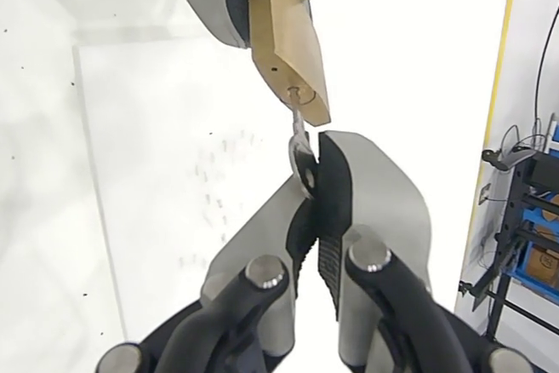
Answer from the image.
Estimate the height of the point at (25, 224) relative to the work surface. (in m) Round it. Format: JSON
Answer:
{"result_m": 0.00}
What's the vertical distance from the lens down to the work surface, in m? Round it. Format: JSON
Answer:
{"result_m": 0.23}
